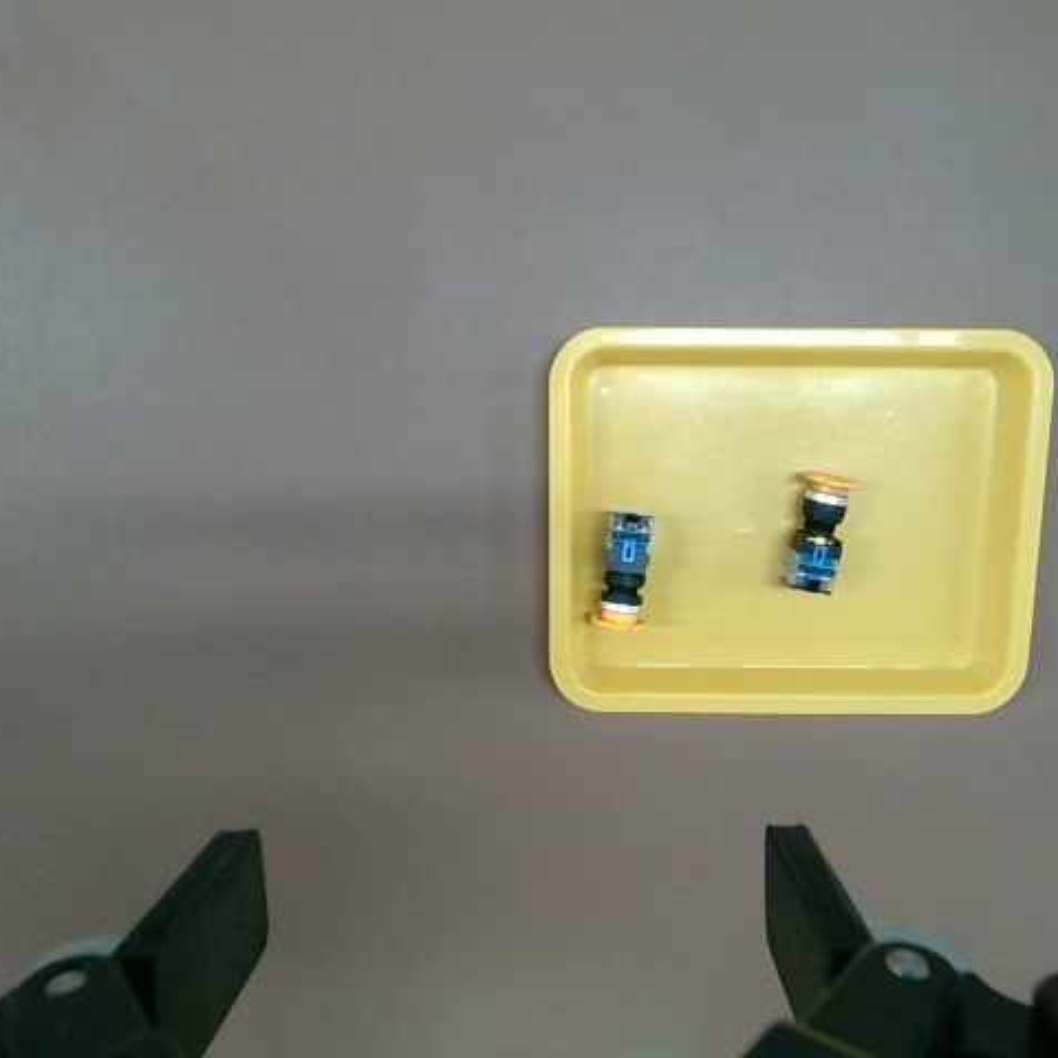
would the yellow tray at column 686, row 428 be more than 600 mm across nope
